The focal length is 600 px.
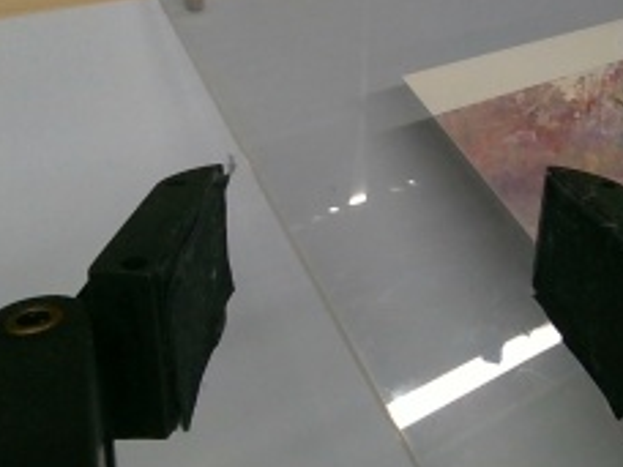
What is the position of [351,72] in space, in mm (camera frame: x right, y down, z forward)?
(17, -68, 247)

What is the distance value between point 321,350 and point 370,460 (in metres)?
0.036

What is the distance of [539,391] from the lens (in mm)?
200

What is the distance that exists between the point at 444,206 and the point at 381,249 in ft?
0.109

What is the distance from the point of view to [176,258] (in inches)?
3.09

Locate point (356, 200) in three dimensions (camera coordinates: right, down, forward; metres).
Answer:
(0.017, -0.012, 0.220)

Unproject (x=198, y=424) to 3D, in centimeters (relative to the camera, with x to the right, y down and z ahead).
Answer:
(-3.3, 5.6, 17.8)

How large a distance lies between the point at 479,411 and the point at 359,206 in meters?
0.082

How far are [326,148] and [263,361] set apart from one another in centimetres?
8.5

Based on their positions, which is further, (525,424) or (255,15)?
(255,15)

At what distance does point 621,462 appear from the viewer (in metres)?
0.194

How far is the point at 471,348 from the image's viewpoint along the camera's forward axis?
0.665 ft

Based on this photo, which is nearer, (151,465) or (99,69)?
(151,465)

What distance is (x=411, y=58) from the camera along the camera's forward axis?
0.840 ft

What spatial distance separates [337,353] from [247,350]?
2.9cm

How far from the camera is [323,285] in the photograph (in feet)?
0.669

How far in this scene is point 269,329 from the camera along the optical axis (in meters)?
0.194

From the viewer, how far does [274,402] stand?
185 millimetres

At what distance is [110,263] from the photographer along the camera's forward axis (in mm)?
75

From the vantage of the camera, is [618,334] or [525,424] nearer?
[618,334]

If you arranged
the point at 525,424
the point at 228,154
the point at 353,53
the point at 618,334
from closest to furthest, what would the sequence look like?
1. the point at 618,334
2. the point at 525,424
3. the point at 228,154
4. the point at 353,53

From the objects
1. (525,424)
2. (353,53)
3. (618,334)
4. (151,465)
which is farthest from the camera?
(353,53)

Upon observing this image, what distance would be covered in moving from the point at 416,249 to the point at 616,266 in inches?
5.35
